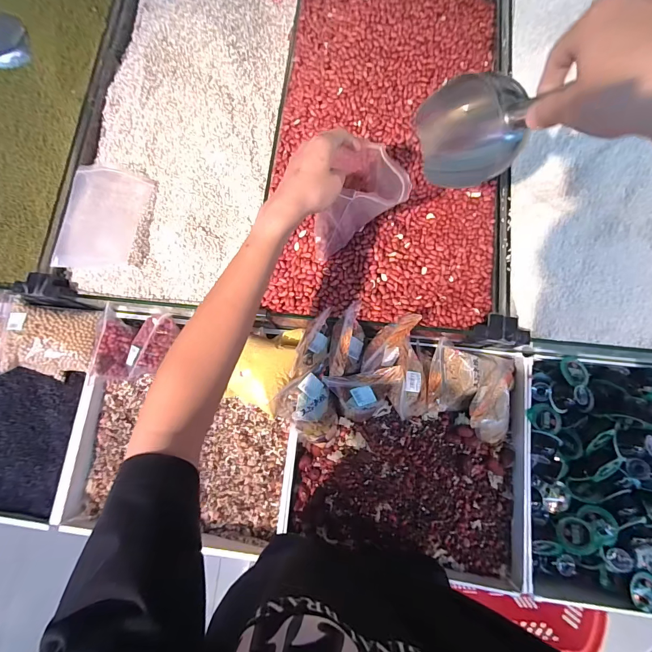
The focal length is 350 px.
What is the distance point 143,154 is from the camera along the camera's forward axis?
675 millimetres

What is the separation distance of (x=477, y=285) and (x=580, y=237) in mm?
173

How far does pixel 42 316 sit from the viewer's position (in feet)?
2.12

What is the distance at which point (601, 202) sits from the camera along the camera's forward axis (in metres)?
0.57

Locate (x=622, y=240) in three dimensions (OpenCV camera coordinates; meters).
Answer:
(0.471, -0.136, 0.551)

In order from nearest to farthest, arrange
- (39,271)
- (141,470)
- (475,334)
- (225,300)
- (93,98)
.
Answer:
(141,470) < (225,300) < (475,334) < (39,271) < (93,98)

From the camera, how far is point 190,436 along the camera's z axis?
290 millimetres

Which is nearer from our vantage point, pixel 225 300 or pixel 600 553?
pixel 225 300

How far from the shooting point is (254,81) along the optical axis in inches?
27.70

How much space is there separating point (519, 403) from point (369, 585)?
0.42m

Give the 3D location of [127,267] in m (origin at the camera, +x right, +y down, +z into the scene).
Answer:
(-0.362, -0.106, 0.631)

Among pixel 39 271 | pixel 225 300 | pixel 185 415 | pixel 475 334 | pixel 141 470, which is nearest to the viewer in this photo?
pixel 141 470

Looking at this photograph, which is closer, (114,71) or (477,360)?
(477,360)

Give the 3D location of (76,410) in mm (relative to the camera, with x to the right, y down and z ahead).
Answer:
(-491, 165, 681)

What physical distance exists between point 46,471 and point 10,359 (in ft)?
0.77

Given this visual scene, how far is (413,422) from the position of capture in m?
0.66

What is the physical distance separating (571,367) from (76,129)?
1066mm

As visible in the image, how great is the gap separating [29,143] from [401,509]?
1.03 meters

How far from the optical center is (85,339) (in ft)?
2.17

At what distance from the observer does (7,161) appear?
0.70 metres

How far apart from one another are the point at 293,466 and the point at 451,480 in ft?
0.97

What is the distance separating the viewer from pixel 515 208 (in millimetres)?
601

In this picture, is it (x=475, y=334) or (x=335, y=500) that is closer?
(x=475, y=334)
